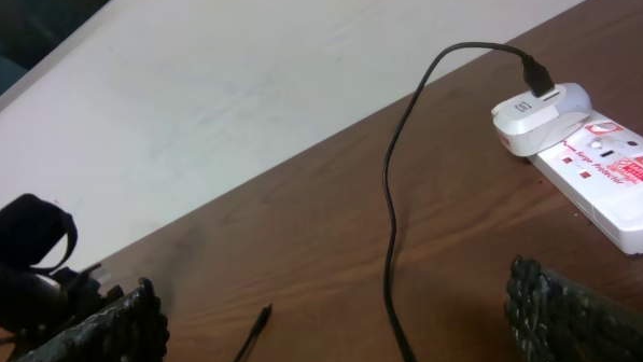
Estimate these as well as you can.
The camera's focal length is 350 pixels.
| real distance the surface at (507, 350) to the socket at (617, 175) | 0.14 meters |
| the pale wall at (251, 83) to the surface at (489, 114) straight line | 0.37 meters |
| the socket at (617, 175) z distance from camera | 0.23 meters |
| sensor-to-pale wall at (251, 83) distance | 0.59 meters |
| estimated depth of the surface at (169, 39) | 0.55 meters |
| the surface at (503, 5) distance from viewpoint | 0.51 meters |
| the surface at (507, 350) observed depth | 0.21 meters |
